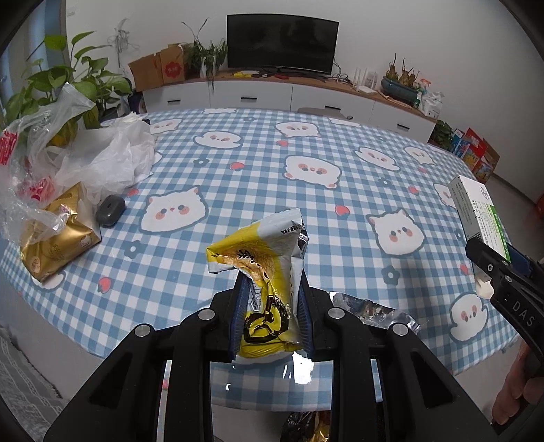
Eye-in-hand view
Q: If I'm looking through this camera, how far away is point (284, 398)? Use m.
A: 0.150
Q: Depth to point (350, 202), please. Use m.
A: 0.316
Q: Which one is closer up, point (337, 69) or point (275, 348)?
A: point (275, 348)
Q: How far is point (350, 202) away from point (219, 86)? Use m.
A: 1.332
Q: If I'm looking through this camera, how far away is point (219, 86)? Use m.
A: 1.198
